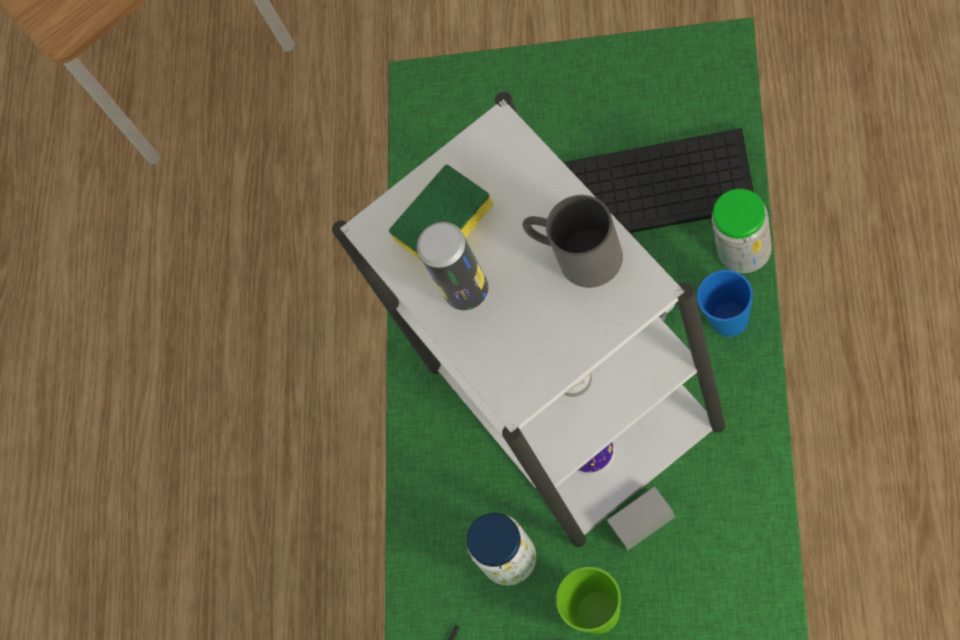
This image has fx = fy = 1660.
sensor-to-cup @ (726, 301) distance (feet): 7.7
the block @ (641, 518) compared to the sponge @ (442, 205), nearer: sponge
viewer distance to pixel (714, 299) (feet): 7.6
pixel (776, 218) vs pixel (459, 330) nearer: pixel (459, 330)
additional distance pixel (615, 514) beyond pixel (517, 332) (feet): 1.2
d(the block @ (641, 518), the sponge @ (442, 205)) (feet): 1.9
